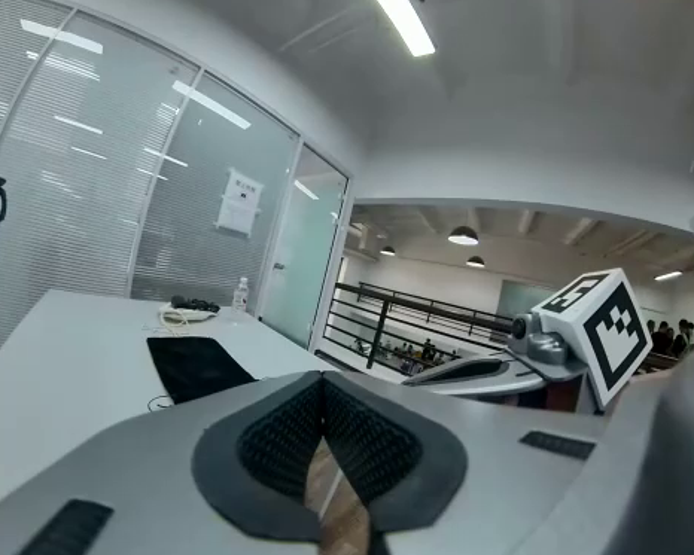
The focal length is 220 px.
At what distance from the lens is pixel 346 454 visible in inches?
3.20

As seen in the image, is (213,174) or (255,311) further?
(255,311)

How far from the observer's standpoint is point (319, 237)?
259.1 centimetres

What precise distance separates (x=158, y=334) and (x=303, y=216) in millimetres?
1943

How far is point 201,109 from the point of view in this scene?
3.850 ft

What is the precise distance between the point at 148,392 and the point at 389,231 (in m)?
5.667

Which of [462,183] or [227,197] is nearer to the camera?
[227,197]

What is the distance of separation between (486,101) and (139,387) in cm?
351.3

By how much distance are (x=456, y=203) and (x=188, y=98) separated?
258.9 cm

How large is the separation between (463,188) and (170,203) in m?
2.608

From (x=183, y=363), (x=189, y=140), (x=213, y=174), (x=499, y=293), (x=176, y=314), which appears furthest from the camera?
(x=499, y=293)

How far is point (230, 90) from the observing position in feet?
4.215

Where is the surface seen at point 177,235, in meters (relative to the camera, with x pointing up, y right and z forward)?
(0.281, -1.168, 1.289)

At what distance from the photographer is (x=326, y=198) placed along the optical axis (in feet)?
8.377

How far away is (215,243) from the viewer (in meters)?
1.536

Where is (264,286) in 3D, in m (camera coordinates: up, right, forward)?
(-0.089, -0.764, 1.992)

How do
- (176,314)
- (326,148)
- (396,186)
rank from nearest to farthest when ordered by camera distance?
(176,314) < (326,148) < (396,186)

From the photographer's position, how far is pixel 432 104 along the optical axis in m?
2.378

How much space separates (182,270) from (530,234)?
22.003ft

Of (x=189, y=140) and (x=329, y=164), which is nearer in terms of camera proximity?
(x=189, y=140)

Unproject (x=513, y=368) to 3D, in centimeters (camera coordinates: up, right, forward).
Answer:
(-7.0, 12.8, 15.0)

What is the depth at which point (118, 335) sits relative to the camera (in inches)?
18.87

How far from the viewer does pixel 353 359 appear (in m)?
2.742
